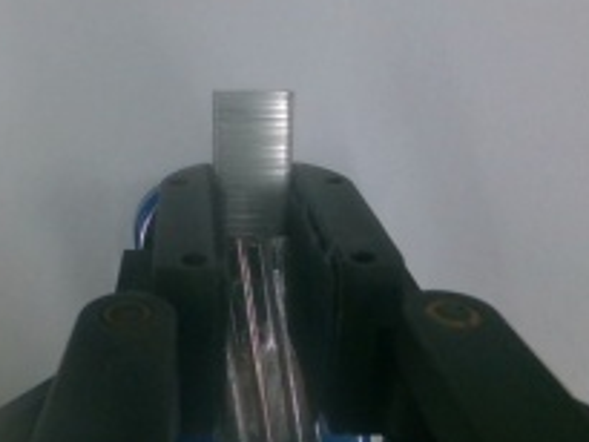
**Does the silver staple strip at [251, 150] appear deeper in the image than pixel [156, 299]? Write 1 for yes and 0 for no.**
1

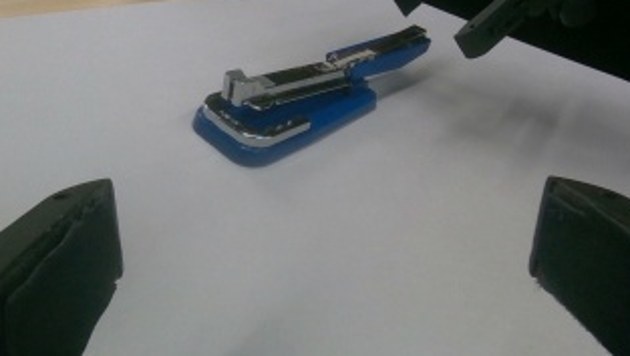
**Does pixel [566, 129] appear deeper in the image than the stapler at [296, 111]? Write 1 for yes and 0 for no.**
1

